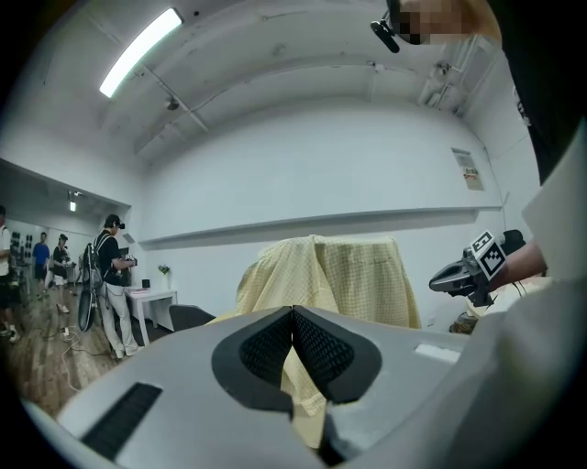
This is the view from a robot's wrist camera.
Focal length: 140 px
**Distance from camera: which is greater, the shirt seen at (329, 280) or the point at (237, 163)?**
the point at (237, 163)

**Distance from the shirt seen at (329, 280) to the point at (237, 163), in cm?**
162.0 cm

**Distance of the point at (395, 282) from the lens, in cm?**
24.3 cm

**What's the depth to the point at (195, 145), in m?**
1.632 m

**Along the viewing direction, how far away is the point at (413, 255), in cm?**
98.0 cm

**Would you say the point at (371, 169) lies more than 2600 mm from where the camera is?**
no

